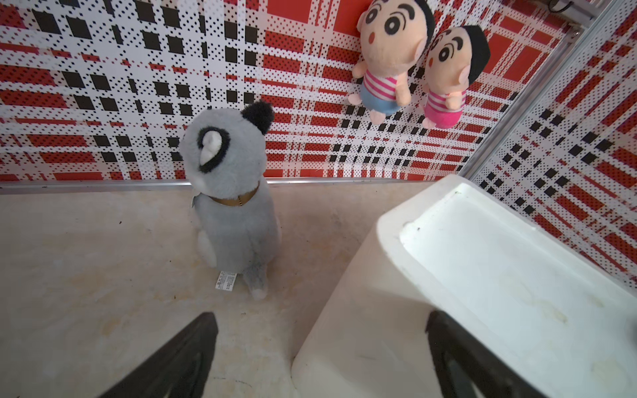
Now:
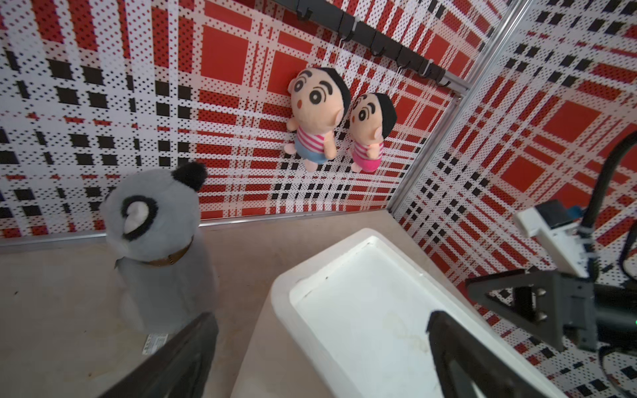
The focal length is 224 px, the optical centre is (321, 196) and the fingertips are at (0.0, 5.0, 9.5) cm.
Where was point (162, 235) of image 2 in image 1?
[233, 171]
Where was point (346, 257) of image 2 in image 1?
[438, 206]
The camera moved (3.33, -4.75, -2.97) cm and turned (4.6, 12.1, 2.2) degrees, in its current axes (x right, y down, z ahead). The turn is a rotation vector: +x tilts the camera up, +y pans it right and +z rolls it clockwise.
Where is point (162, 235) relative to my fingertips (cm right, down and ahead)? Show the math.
Same point in image 1: (233, 171)
Lens distortion: small, but non-square pixels can throw off triangulation
Depth by eye ≈ 27.6 cm
Right of the camera ≈ -19.7 cm
Down from the camera ≈ 4.5 cm
Offset = (right, down, depth) - fingertips = (-19.7, 4.5, 27.6) - (0.0, 5.0, 9.5) = (-19.7, -0.5, 18.1) cm
Is that point where the fingertips would close? no
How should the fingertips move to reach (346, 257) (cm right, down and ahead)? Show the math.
Same point in image 1: (438, 206)
Lens distortion: small, but non-square pixels can throw off triangulation
Depth by eye ≈ 25.1 cm
Right of the camera ≈ 2.8 cm
Down from the camera ≈ 6.4 cm
Offset = (right, down, depth) - fingertips = (2.8, 6.4, 25.1) - (0.0, 5.0, 9.5) = (2.8, 1.4, 15.6) cm
Is that point where the fingertips would close? no
